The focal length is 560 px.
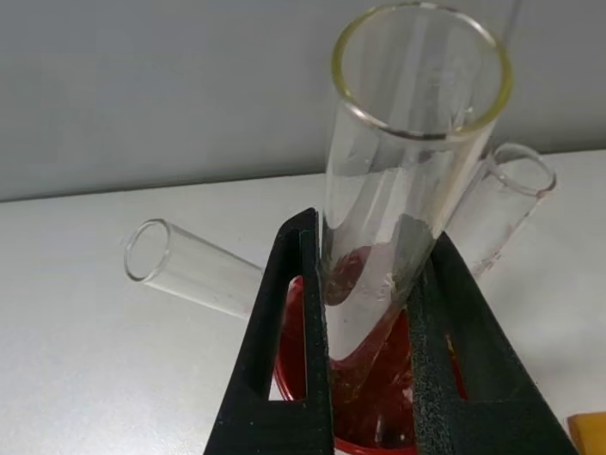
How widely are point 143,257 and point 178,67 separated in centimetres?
15.1

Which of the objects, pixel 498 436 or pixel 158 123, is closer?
pixel 498 436

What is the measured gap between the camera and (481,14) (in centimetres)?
26.1

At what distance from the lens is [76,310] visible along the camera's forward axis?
0.315 m

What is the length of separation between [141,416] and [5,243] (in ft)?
0.475

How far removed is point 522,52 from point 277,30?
0.125 metres

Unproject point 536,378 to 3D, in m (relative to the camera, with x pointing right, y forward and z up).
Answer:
(0.118, 0.274, -0.076)

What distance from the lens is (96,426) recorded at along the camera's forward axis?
0.282 m

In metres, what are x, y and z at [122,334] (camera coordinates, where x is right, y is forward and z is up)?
(-0.100, 0.305, -0.059)

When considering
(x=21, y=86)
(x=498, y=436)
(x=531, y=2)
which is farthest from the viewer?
(x=21, y=86)

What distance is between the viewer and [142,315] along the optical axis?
0.310m

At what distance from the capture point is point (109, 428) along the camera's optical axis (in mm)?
281

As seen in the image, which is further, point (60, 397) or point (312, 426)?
point (60, 397)

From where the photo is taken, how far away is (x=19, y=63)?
266 mm

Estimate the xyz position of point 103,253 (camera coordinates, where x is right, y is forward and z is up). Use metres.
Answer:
(-0.119, 0.331, -0.016)

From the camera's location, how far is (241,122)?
31.3 centimetres

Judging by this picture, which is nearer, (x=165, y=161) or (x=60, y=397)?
(x=60, y=397)

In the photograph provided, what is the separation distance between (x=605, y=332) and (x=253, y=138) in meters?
0.218

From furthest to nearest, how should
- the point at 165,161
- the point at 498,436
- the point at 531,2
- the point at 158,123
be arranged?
the point at 165,161, the point at 158,123, the point at 531,2, the point at 498,436

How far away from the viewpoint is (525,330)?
0.286m

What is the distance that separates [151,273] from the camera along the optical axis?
151 millimetres

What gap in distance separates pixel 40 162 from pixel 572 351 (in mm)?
314

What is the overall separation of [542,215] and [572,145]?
6.3cm
